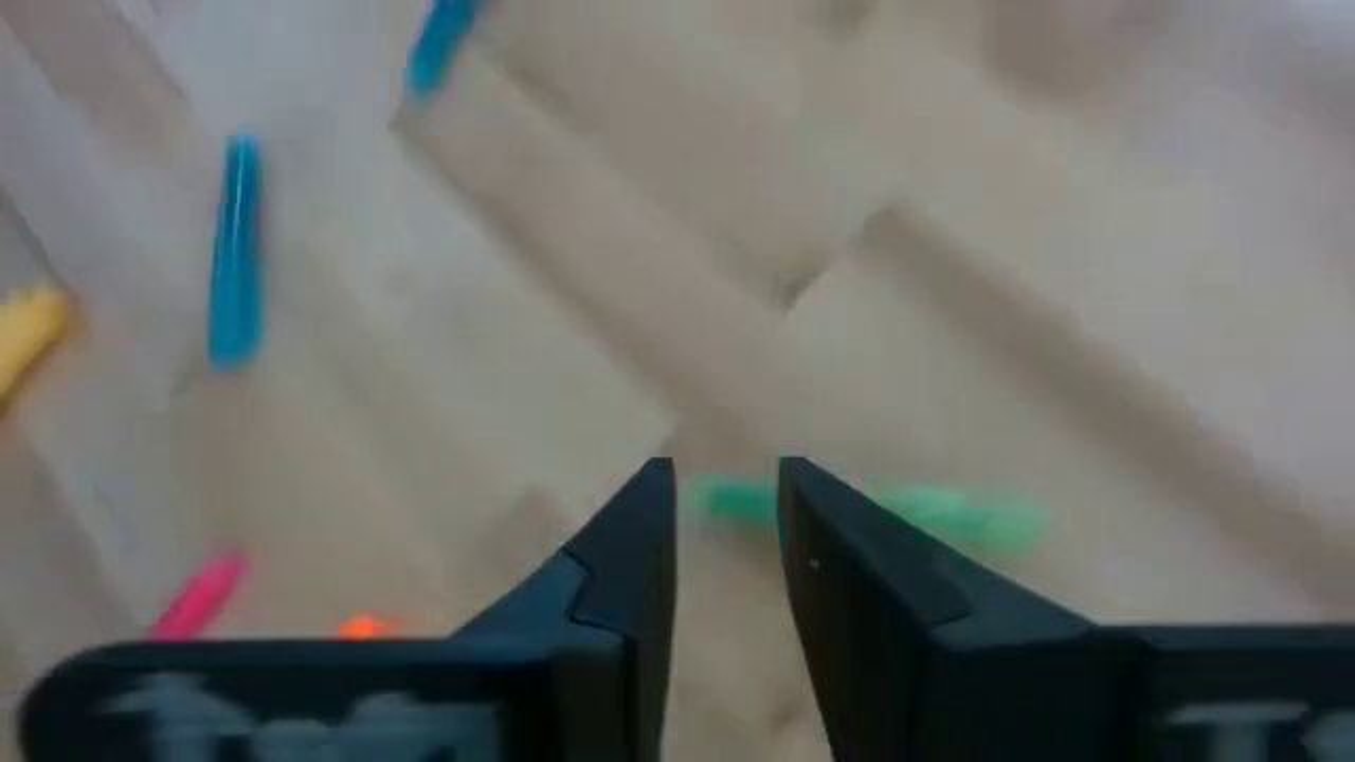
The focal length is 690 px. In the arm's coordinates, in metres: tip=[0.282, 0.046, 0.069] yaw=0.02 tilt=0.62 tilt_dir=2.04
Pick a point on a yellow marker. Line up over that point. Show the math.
Yellow marker: at (34, 314)
Going straight down, the gripper lands at: (803, 500)
Gap right in the image ≈ -0.276 m
Gap up in the image ≈ 0.069 m
Image right, in the arm's axes = (cos(yaw), sin(yaw)) = (cos(0.02), sin(0.02)) = (1.000, 0.020)
Image up, in the arm's axes = (-sin(yaw), cos(yaw)) = (-0.020, 1.000)
Move = gap right · image right + gap up · image up = -0.276 · (1.000, 0.020) + 0.069 · (-0.020, 1.000) = (-0.277, 0.063) m
Target = tip + move = (0.282, 0.046) + (-0.277, 0.063) = (0.005, 0.109) m
Distance to move = √((-0.277)² + 0.063²) = 0.284 m
Lined up already (within 0.02 m)? 0.284 ≥ 0.02, so no
